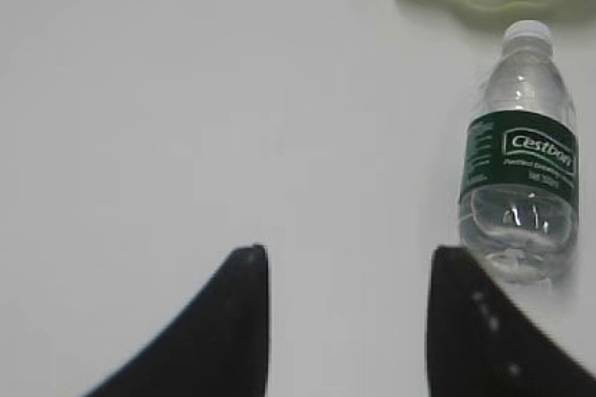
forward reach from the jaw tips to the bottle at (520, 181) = 21.4 centimeters.
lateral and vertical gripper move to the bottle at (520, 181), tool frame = Right: 9.0 centimeters / down: 8.2 centimeters.
